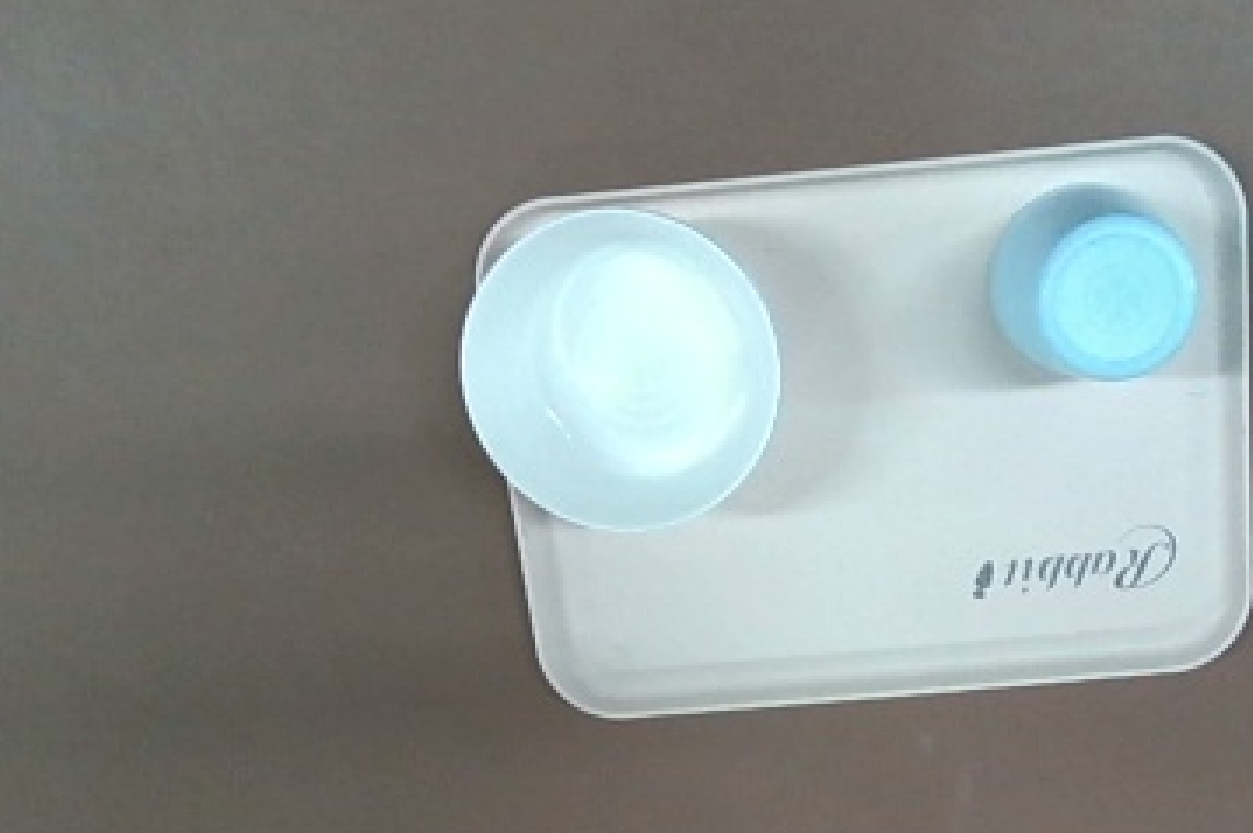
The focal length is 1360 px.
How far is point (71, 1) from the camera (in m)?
0.528
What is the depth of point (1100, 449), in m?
0.567
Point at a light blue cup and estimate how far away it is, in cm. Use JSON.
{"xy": [1090, 285], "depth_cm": 45.5}
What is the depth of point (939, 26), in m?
0.523
